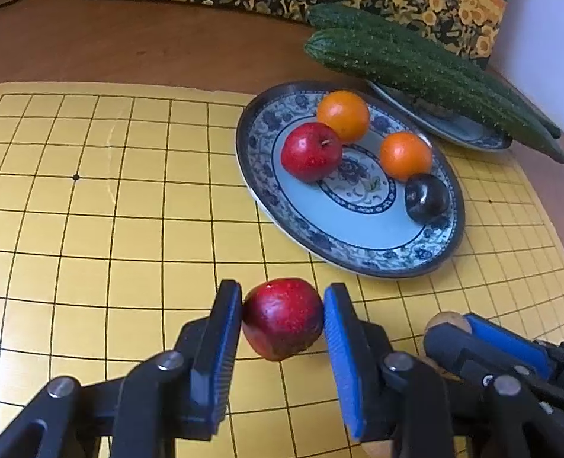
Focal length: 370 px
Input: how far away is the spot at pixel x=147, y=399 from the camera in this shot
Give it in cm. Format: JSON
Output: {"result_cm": 6.7}
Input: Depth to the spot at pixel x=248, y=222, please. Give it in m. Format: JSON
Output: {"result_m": 0.180}
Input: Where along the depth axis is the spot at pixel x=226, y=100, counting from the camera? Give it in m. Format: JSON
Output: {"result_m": 0.227}
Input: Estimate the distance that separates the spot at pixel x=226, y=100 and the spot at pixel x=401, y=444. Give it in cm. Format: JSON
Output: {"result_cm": 21.9}
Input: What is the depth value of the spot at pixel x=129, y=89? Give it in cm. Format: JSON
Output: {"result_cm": 20.7}
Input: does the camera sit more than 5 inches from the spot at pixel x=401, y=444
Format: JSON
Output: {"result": false}
